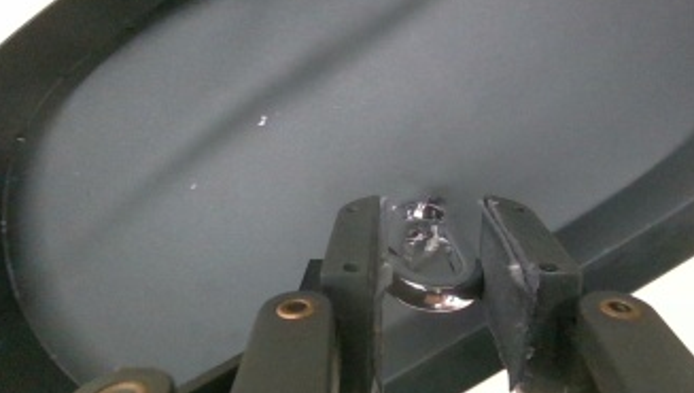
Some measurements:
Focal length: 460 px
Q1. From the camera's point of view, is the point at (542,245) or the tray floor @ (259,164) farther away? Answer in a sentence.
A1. Ranking the tray floor @ (259,164) and the point at (542,245) by depth, the farther comes out as the tray floor @ (259,164).

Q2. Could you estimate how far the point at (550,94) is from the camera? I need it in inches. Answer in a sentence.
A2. In this image, the depth of the point at (550,94) is roughly 5.8 in.

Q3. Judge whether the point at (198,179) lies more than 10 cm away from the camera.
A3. yes

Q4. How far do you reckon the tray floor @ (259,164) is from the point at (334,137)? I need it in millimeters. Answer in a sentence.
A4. The segment joining the tray floor @ (259,164) and the point at (334,137) has a length of 27 mm.

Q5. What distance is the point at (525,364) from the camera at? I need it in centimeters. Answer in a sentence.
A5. The range from the camera to the point at (525,364) is 7.8 cm.

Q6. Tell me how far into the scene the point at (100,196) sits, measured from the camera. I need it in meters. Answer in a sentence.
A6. The point at (100,196) is at a depth of 0.168 m.

